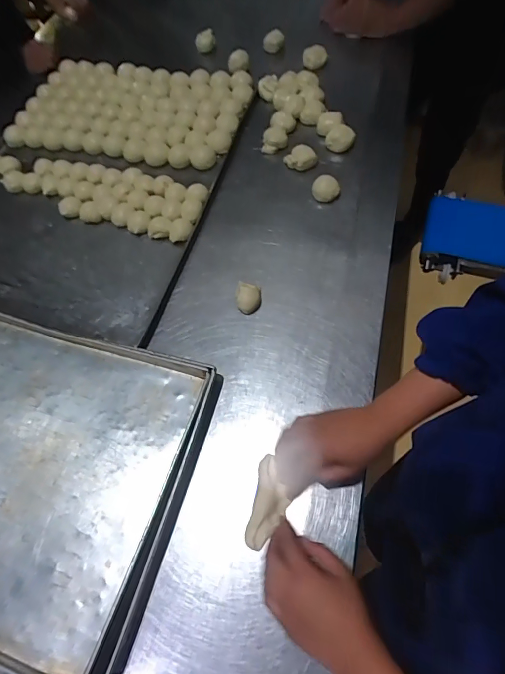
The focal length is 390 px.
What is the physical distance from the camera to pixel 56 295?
670 mm

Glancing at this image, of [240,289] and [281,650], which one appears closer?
[281,650]

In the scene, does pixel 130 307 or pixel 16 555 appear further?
pixel 130 307

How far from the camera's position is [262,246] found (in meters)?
0.686

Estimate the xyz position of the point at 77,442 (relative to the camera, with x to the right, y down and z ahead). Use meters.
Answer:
(-0.241, 0.145, 0.546)

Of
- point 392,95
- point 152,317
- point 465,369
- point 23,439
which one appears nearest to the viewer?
point 465,369

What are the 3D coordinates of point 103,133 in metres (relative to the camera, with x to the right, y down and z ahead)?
(-0.309, -0.423, 0.812)

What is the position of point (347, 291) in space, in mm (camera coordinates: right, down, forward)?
(154, -74, 632)

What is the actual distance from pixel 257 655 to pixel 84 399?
1.268ft

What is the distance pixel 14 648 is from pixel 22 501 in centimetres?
15.4

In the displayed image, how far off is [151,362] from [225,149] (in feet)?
1.497

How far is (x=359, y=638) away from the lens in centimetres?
35.8

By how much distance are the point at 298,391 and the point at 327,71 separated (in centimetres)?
94.4

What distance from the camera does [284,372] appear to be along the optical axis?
0.583 meters

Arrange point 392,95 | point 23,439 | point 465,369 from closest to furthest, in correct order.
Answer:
point 465,369 < point 23,439 < point 392,95

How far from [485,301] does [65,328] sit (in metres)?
0.597

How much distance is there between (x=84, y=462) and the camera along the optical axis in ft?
1.745

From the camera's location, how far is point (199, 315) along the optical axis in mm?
641

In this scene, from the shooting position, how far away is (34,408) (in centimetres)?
56.9

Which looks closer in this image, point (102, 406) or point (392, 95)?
point (102, 406)

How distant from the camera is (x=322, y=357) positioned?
1.924 feet

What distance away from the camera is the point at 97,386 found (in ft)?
1.913

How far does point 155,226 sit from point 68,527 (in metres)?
0.489
